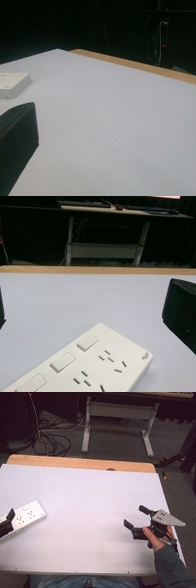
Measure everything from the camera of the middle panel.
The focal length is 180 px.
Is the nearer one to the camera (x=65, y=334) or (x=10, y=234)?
(x=65, y=334)

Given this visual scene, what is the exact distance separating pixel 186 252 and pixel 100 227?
1.346 meters

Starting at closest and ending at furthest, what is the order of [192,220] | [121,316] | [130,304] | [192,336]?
1. [192,336]
2. [121,316]
3. [130,304]
4. [192,220]

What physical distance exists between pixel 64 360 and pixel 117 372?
2.42 inches

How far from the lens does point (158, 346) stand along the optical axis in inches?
11.26

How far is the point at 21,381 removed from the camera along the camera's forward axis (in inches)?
6.74

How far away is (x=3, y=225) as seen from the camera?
5.412 feet

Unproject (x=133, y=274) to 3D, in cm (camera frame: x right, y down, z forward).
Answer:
(9.8, -5.5, 52.7)

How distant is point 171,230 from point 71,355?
2596mm

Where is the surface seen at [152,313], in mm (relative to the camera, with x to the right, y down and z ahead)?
(105, 37, 365)

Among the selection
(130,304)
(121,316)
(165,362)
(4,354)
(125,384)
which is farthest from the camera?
(130,304)

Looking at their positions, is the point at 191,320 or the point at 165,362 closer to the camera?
the point at 191,320

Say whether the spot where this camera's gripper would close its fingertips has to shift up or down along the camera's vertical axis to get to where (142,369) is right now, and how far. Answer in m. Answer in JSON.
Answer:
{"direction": "down", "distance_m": 0.086}

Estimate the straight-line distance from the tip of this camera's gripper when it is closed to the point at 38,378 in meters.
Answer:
0.121

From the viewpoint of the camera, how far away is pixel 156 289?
0.459 m

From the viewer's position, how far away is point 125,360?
22.1 cm

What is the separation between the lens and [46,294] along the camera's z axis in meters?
0.366

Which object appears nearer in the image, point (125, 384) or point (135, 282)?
point (125, 384)

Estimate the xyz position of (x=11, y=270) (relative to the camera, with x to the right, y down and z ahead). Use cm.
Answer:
(-25.3, -7.1, 49.0)

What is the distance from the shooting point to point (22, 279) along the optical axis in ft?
1.339

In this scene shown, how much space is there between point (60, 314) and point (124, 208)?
1.463m

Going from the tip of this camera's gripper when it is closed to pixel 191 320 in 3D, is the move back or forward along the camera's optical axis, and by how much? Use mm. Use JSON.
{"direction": "back", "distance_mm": 23}

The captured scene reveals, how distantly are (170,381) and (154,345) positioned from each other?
0.060 meters

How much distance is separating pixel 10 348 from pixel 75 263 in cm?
178.6

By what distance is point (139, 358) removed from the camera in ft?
0.748

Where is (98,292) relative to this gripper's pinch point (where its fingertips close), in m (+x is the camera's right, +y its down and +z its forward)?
(0.007, -0.005, 0.294)

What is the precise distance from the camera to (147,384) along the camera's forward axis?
0.224 metres
